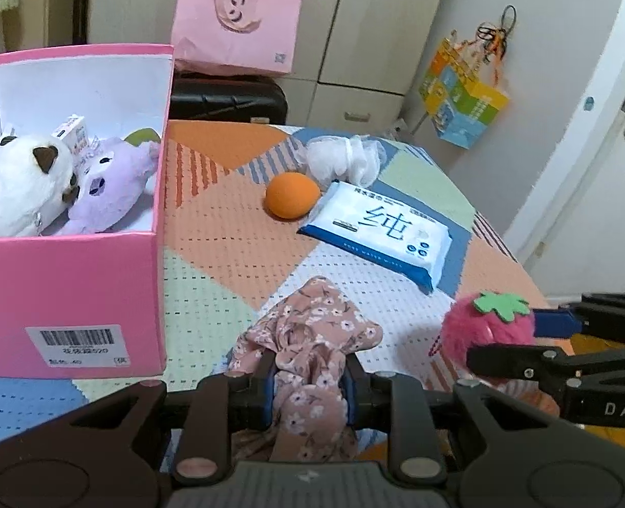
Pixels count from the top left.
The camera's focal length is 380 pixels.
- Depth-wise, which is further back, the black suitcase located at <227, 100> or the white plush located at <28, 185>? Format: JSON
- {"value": "black suitcase"}
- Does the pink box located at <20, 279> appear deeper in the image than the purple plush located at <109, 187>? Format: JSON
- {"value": false}
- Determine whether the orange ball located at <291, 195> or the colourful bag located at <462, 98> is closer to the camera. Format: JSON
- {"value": "orange ball"}
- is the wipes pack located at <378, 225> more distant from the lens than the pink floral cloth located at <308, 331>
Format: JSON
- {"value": true}
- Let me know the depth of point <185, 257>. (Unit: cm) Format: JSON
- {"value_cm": 27.5}
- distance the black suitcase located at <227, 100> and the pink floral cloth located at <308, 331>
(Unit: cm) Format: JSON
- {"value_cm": 85.8}
